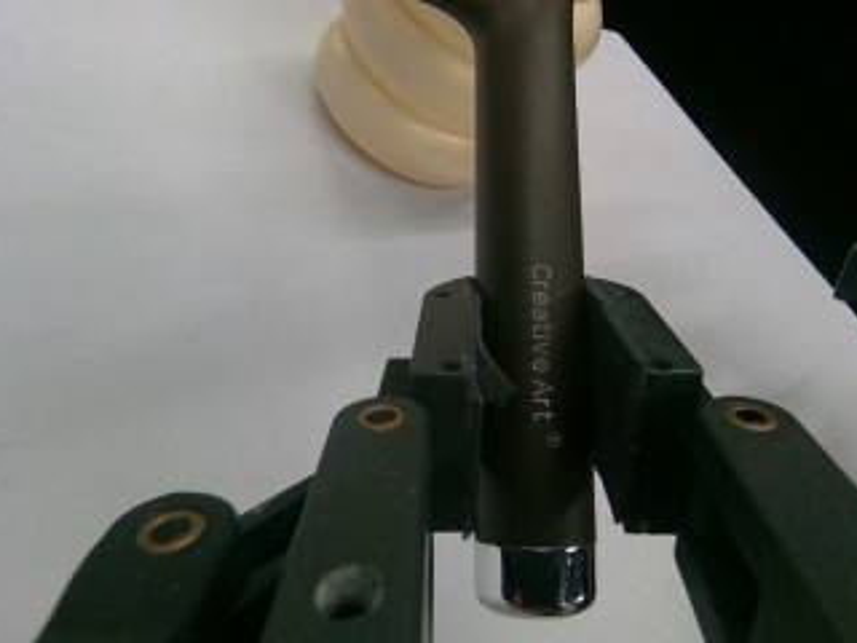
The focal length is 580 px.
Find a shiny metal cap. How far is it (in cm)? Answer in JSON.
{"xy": [534, 580], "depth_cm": 8.0}
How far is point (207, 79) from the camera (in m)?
0.24
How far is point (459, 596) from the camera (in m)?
0.18
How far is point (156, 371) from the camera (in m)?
0.16
